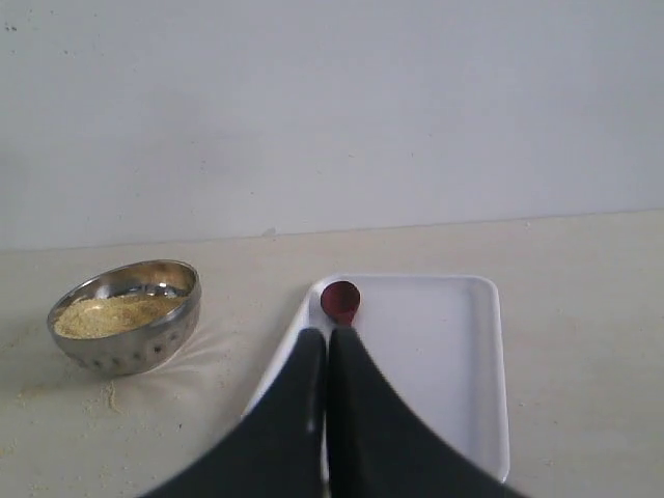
Prompt: Given the wooden spoon seen at (339, 301) and the tray seen at (446, 354), return the one closer to the camera.
Response: The tray.

Prompt: How wide is the wooden spoon seen at (339, 301), so I know how far to open the claw in metres?
Response: Around 0.044 metres.

Prompt: Calculate the distance from the wooden spoon seen at (339, 301) to the tray seen at (446, 354). Answer in metres.
Response: Around 0.127 metres.

